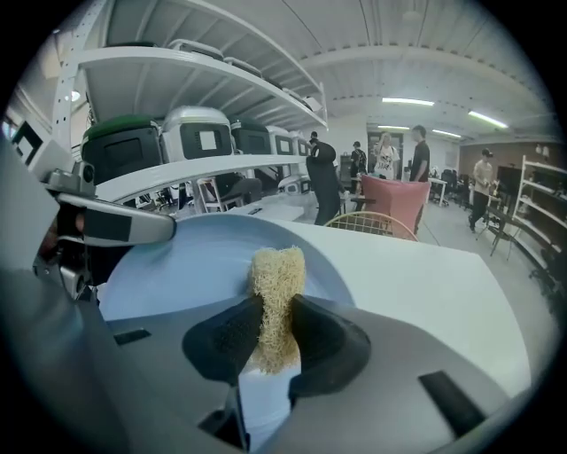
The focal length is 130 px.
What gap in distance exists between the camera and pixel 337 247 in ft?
1.07

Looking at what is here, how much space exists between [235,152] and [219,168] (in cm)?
23.6

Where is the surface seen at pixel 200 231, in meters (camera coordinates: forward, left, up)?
(0.124, 0.080, -0.003)

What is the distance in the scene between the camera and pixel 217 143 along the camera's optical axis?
0.49m

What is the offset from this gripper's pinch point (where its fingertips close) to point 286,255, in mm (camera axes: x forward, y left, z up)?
(6, -12, 30)

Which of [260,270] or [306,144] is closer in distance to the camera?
[260,270]

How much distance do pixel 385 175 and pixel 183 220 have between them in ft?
9.20

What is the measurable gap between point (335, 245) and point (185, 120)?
2.185ft

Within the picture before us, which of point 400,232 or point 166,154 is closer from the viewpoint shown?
point 166,154

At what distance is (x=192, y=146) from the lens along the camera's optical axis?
413mm

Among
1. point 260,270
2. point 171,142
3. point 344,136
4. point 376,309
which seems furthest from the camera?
point 344,136

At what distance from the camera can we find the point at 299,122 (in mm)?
1132

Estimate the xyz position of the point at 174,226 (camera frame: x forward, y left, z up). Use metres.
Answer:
(0.104, 0.097, 0.003)

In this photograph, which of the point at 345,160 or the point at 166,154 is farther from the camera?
the point at 345,160

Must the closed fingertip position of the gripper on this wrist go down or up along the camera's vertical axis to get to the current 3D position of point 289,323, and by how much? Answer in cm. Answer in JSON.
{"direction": "down", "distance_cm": 2.8}

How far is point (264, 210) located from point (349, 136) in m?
4.54

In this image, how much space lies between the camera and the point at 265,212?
1045 mm

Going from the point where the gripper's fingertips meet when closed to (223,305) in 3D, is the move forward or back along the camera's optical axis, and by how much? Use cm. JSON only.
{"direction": "back", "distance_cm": 2.5}

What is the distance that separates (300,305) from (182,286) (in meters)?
0.11

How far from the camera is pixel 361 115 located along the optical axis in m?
3.12

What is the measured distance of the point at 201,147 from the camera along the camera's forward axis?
44.1 centimetres

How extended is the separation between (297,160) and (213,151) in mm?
555

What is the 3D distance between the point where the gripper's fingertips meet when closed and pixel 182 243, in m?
0.10

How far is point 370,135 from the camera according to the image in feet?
11.10

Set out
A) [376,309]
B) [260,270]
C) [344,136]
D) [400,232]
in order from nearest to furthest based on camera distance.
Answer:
[260,270] < [376,309] < [400,232] < [344,136]

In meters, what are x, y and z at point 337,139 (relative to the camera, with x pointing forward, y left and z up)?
(3.810, -1.908, 3.008)

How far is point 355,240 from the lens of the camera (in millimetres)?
342
